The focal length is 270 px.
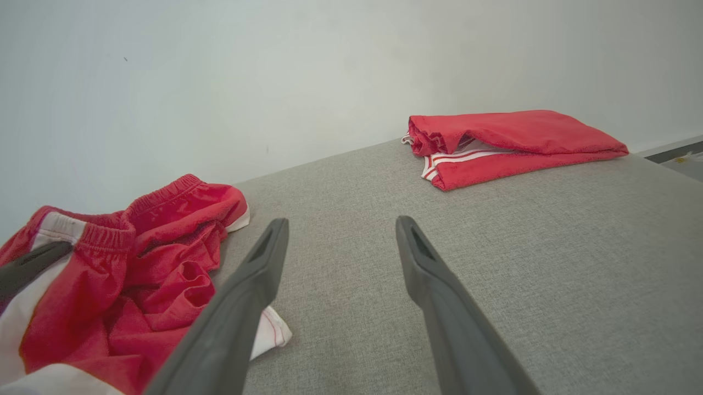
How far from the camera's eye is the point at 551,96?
62.6 cm

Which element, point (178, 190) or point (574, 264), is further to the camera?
point (178, 190)

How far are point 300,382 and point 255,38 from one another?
1.910 feet

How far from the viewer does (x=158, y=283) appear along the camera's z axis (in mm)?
224

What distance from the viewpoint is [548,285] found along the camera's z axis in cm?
17.9

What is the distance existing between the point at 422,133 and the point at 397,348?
0.295 m

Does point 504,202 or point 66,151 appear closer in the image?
point 504,202

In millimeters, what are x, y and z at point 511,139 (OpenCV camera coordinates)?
(174, -87, 293)

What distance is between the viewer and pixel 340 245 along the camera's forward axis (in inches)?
9.75

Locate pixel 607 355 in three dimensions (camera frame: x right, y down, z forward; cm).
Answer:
(14.0, 7.5, 14.1)

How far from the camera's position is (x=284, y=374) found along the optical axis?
167 millimetres

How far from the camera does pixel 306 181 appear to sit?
383mm

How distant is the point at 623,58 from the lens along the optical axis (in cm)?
59.6

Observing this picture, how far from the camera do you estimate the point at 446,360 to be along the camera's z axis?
0.062 m

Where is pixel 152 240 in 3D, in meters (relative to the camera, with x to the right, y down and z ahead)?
(-0.183, 0.020, 0.241)

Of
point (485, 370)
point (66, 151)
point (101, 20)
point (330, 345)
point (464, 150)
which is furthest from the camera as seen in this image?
point (66, 151)

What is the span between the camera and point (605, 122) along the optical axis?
0.673 metres

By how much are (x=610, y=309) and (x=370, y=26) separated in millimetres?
576

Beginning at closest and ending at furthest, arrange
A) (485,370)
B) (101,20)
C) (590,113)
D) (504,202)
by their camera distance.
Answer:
(485,370), (504,202), (101,20), (590,113)

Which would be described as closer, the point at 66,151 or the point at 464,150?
the point at 464,150

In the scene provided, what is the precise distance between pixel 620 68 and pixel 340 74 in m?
0.670

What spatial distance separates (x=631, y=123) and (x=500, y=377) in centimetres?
99.4

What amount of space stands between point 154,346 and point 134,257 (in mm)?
85
